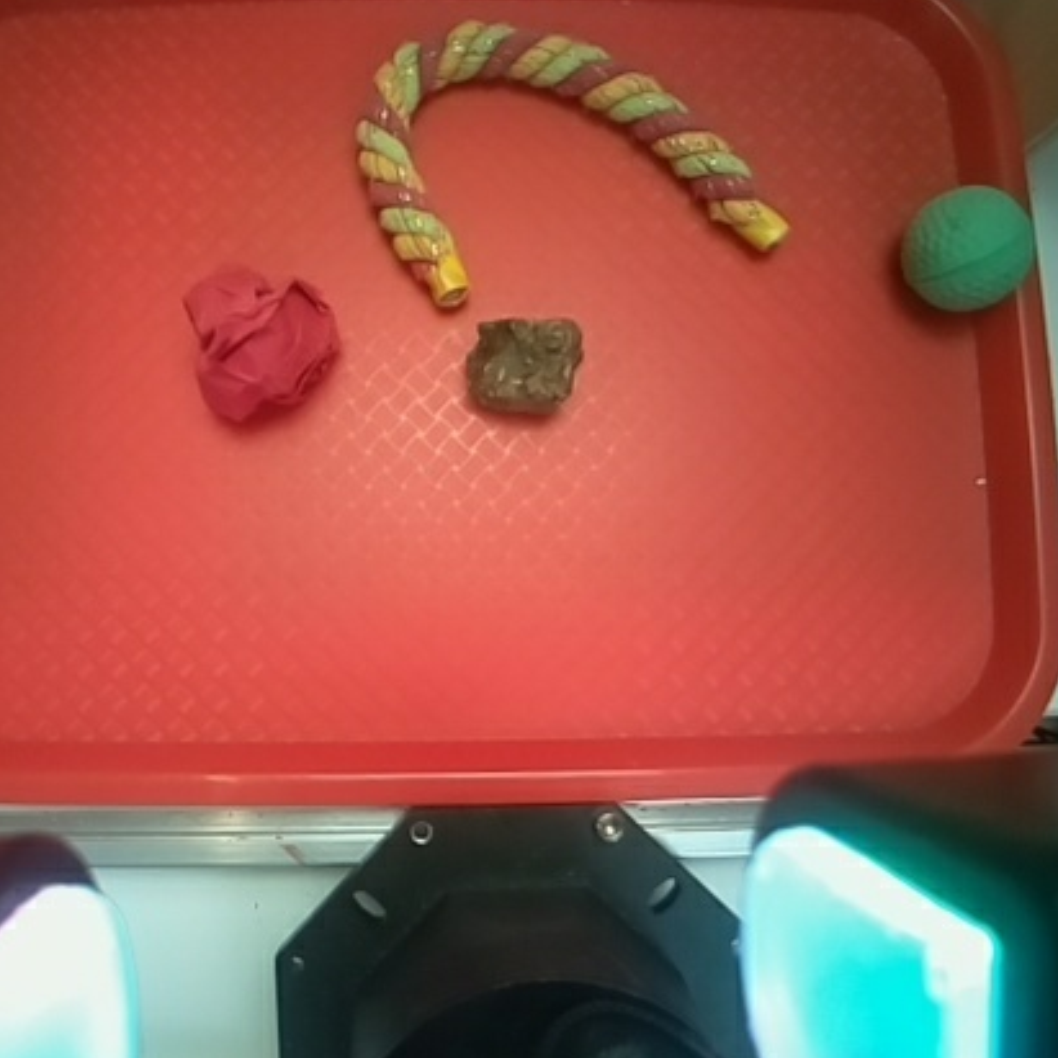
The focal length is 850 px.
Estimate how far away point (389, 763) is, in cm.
27.4
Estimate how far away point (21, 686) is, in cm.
28.1
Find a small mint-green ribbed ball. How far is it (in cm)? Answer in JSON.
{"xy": [966, 248], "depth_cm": 26.2}
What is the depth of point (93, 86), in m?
0.29
